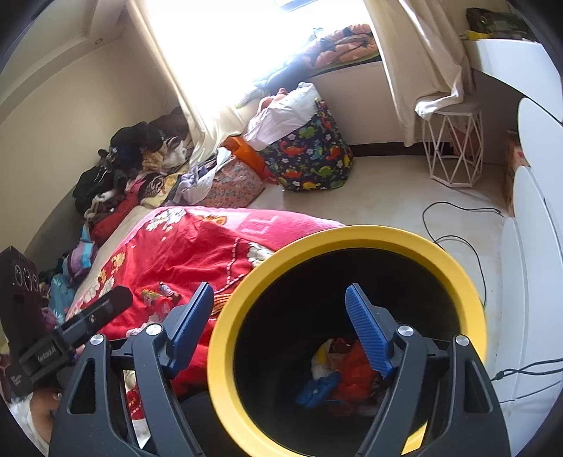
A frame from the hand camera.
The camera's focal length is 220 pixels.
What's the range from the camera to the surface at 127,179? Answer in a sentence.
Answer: It's roughly 1.41 m from the lens.
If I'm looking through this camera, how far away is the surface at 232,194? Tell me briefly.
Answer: Roughly 1.47 m.
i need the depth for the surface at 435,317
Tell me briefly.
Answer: About 0.17 m.
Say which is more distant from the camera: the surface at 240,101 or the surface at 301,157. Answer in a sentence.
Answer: The surface at 240,101 is the more distant one.
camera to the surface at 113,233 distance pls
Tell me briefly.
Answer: Maybe 1.21 m.
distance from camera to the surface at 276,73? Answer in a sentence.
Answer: I'd say 1.16 m.
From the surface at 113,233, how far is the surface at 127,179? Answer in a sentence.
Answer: I'd say 0.48 m.
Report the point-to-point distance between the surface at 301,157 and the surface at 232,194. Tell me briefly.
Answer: Around 0.59 m, point to point.
